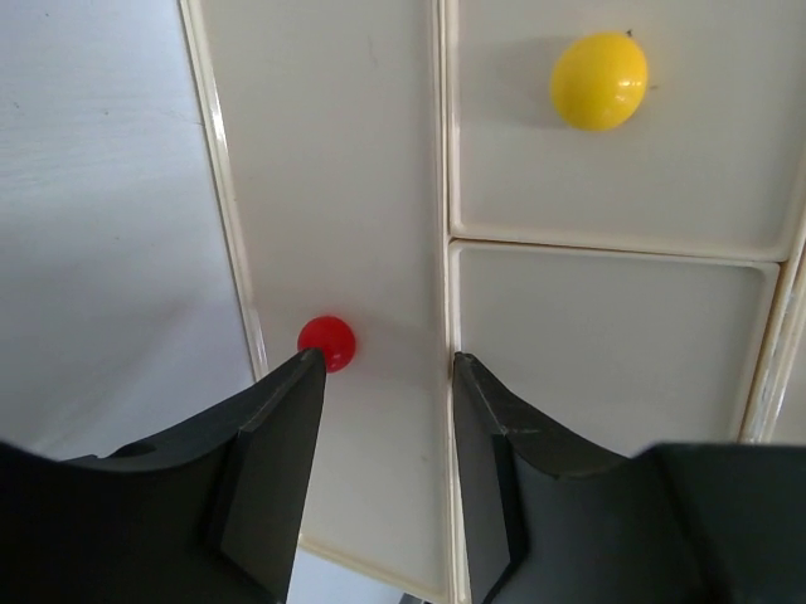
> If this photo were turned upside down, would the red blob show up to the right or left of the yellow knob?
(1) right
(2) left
1
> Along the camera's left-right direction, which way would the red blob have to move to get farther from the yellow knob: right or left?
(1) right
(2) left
2
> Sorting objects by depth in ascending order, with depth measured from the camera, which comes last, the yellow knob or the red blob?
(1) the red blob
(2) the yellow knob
1
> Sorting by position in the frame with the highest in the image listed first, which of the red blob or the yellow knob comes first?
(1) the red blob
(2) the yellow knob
2
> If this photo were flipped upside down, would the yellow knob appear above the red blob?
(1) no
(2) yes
1
